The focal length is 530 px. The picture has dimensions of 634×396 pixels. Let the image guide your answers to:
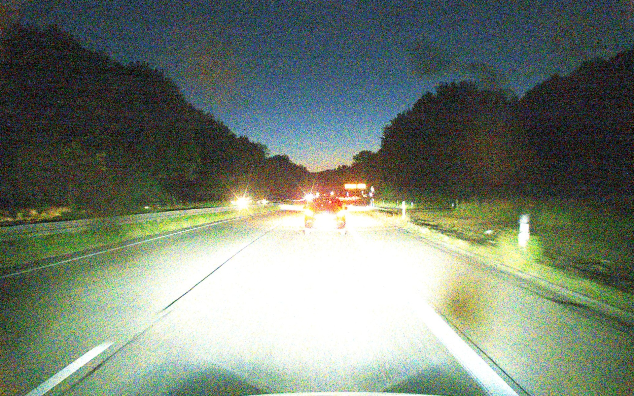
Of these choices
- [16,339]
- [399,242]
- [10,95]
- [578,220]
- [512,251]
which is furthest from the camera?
[10,95]

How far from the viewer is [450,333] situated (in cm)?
625

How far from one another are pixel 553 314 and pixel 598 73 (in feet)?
272

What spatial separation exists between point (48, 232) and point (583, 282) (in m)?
12.4

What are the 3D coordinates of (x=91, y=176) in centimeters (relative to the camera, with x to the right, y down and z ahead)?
(-2361, -177, 5470)

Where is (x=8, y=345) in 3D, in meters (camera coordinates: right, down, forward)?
(-3.27, 1.50, 5.55)

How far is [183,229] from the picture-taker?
25.0 metres

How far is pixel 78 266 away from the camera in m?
11.9

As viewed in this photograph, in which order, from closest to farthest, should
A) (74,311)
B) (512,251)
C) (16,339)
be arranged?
(16,339), (74,311), (512,251)

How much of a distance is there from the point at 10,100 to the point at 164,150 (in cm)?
3049

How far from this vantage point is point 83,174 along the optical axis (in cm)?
5299

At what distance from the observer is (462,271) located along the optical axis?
11458 millimetres

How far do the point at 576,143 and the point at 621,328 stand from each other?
2350 inches

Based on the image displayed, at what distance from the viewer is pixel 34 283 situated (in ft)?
30.7

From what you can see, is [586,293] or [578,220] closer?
[586,293]

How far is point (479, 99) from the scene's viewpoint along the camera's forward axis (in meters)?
75.8

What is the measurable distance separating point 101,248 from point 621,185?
162 feet

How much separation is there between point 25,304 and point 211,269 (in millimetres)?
4060

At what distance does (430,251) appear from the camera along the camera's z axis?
15.7m

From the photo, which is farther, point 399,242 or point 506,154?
point 506,154

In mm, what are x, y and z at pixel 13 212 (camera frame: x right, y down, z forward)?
(-25413, 1415, 43938)

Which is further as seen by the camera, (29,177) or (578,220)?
(29,177)

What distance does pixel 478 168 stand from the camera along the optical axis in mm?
67514
